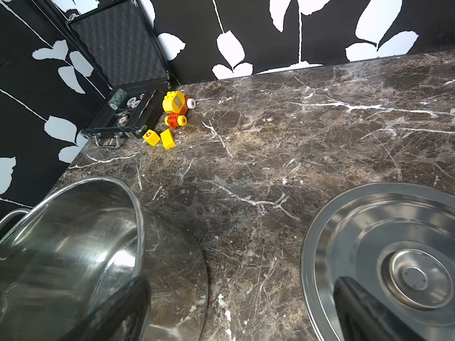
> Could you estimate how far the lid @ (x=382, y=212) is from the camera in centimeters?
26.3cm
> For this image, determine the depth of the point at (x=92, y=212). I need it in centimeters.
29.6cm
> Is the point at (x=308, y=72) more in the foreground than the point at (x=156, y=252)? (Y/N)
N
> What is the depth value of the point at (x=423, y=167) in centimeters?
27.8cm
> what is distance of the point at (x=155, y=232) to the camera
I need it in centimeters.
19.8cm
